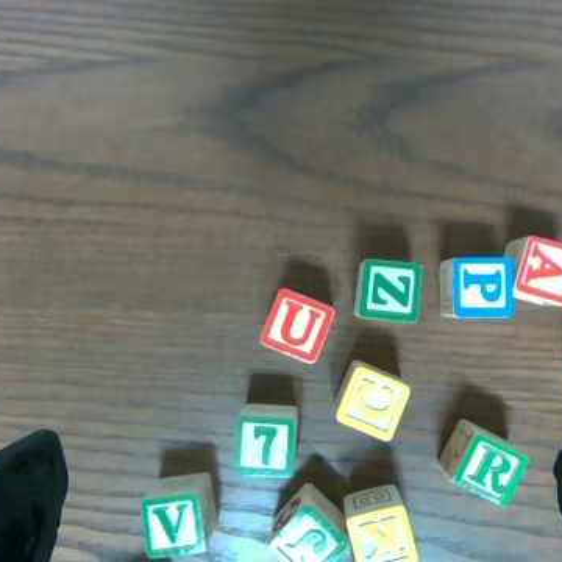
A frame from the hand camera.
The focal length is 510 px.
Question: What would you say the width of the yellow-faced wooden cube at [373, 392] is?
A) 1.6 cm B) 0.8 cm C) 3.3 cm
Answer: C) 3.3 cm

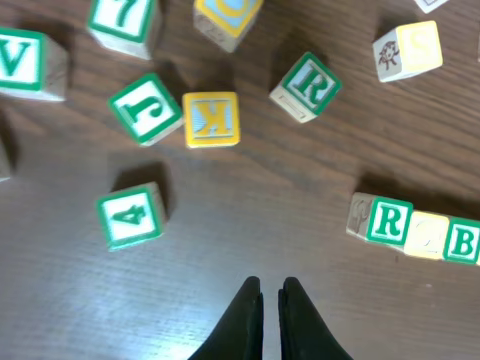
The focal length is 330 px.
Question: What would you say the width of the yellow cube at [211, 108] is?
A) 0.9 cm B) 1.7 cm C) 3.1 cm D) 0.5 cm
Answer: C) 3.1 cm

